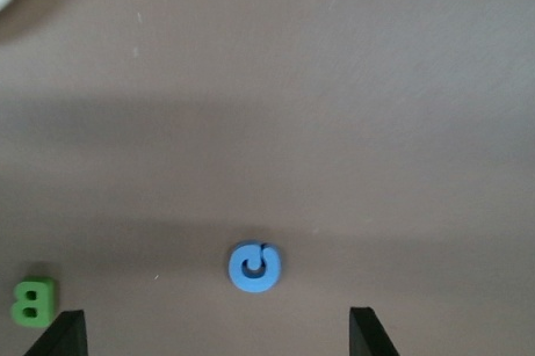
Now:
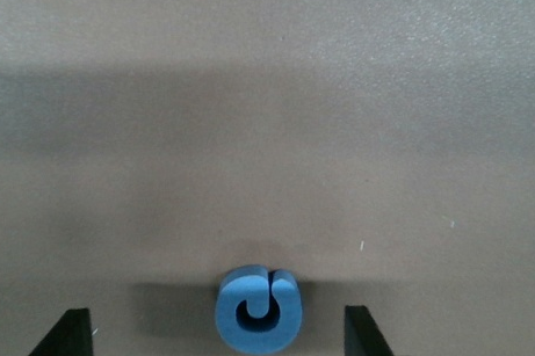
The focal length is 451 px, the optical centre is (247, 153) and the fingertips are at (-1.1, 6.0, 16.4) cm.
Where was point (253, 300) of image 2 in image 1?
[251, 259]
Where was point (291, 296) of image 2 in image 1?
[274, 258]
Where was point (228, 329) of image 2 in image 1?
[236, 275]
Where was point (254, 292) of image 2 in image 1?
[252, 255]
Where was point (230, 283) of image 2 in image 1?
[238, 249]
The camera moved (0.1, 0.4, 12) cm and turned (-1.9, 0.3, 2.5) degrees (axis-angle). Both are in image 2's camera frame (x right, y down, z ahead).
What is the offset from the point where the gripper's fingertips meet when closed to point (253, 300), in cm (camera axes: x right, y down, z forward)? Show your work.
Match in image 1: (251, 259)
Lens distortion: small
With the camera's turn undone = (251, 259) rotated by (1.9, -0.3, -2.5) degrees = (253, 243)
Parallax in y = 243 − 300 = -57 px
Pixels from centre = 243 − 153 = 90 px
Depth = (focal length × move down − pixels from centre × move ahead) / parallax = (451 × 0.4 − 90 × 12) / (-57) = (180.4 − 1080) / (-57) = -899.6 / (-57) = 15.8 cm
Right of the camera = (x − centre x) × depth / focal length = (253 − 247) × 15.8 / 451 = 0.2 cm
Down from the camera = (y − centre y) × depth / focal length = (300 − 153) × 15.8 / 451 = 5.1 cm
From the fingertips = (right, down, depth) − fingertips = (0.2, 5.1, 15.8) − (-1.1, 6.0, 16.4) = (1.3, -0.9, -0.6) cm
Between the fingers? yes
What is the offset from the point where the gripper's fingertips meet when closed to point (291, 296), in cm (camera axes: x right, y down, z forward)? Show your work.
Match in image 1: (274, 258)
Lens distortion: small
With the camera's turn undone = (274, 258) rotated by (1.9, -0.3, -2.5) degrees = (276, 241)
Parallax in y = 241 − 296 = -55 px
Pixels from centre = 241 − 153 = 88 px
Depth = (focal length × move down − pixels from centre × move ahead) / parallax = (451 × 0.4 − 88 × 12) / (-55) = (180.4 − 1056) / (-55) = -875.6 / (-55) = 15.9 cm
Right of the camera = (x − centre x) × depth / focal length = (291 − 247) × 15.9 / 451 = 1.6 cm
Down from the camera = (y − centre y) × depth / focal length = (296 − 153) × 15.9 / 451 = 5.0 cm
From the fingertips = (right, down, depth) − fingertips = (1.6, 5.0, 15.9) − (-1.1, 6.0, 16.4) = (2.7, -1.0, -0.5) cm
Between the fingers? maybe
